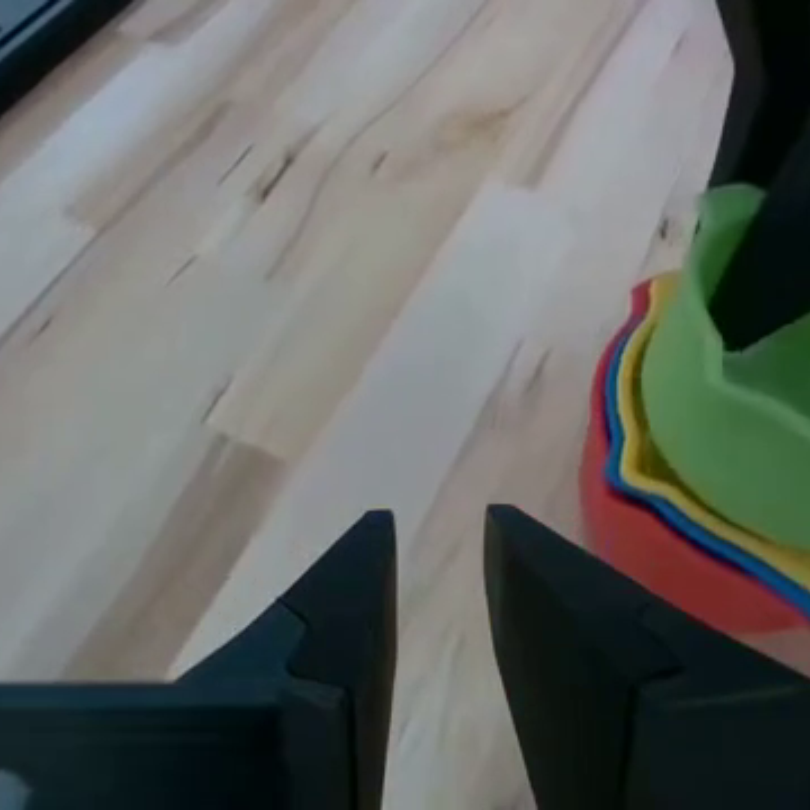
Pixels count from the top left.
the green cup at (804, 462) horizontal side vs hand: right
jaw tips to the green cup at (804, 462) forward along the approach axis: 3.3 centimeters
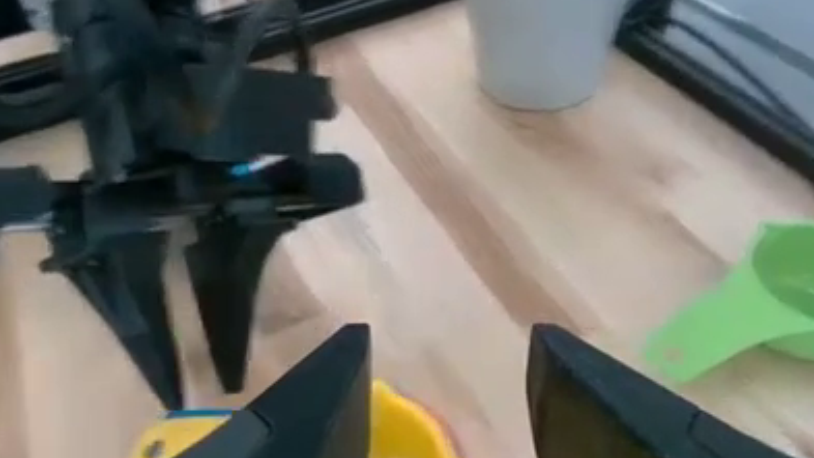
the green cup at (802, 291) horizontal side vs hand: right
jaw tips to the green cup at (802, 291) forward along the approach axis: 23.9 centimeters
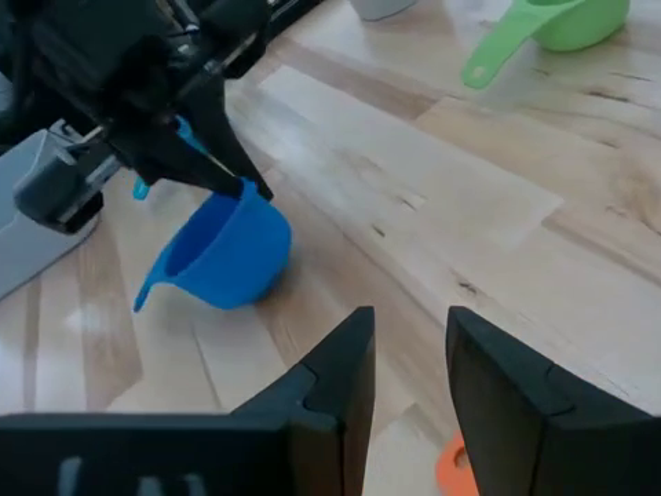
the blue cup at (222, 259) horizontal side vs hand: left
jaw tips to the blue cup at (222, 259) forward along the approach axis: 13.6 centimeters
